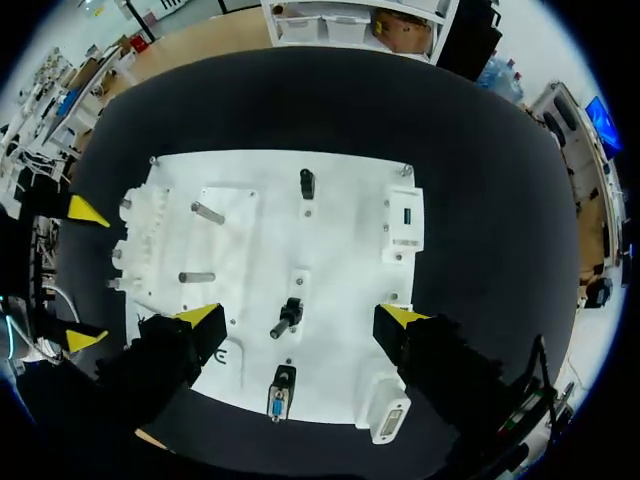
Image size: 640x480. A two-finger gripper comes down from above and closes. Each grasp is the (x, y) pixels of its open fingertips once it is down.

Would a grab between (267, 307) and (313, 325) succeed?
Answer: Yes

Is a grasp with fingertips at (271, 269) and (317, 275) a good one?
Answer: No

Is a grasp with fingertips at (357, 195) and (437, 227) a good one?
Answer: Yes

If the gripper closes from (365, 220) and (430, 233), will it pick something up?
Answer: Yes

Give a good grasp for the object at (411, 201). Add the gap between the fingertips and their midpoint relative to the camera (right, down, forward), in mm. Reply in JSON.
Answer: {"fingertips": [[368, 218], [428, 223]], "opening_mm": 52, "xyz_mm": [71, -10, 155]}

